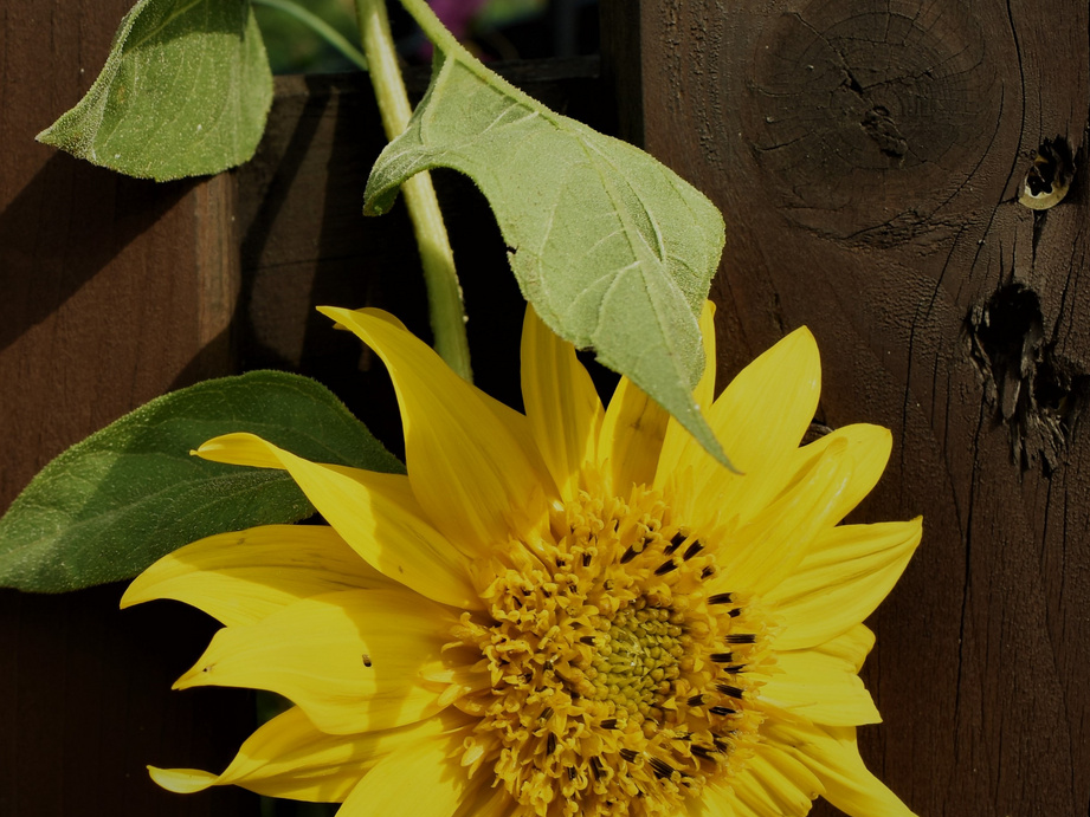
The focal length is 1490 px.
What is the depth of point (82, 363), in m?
0.300
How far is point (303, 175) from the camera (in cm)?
31.5
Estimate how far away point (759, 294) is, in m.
0.307
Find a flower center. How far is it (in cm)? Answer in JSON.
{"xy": [606, 670], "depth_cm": 27.3}
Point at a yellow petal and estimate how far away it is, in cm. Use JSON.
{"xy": [307, 758], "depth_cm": 26.1}
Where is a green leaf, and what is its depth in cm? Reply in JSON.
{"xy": [165, 484], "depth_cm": 27.9}
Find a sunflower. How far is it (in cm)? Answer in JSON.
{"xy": [555, 685], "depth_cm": 26.6}
